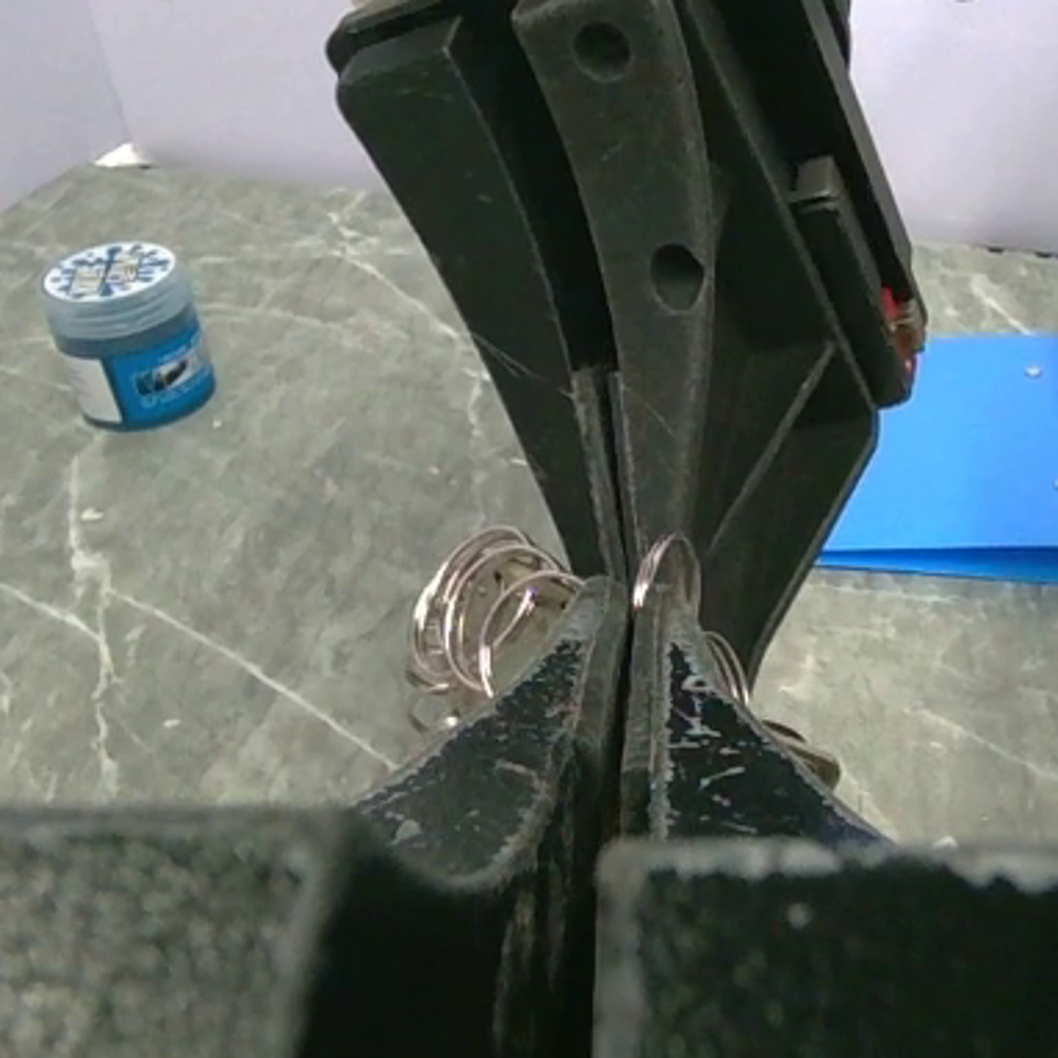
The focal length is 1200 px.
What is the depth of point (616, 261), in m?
0.175
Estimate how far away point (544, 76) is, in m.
0.165
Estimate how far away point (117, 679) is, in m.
0.444
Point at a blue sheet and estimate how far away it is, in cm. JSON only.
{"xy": [956, 510], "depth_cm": 49.3}
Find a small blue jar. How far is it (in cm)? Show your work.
Position in the image: (117, 289)
Opposite edges: (101, 247), (160, 423)
Size in the image = √((160 - 101)² + (423 - 247)²) = 186 px
Real size ≈ 8.7 cm
Depth = focal length × real size / size in the image = 1200 × 8.7 / 186 = 56.1 cm
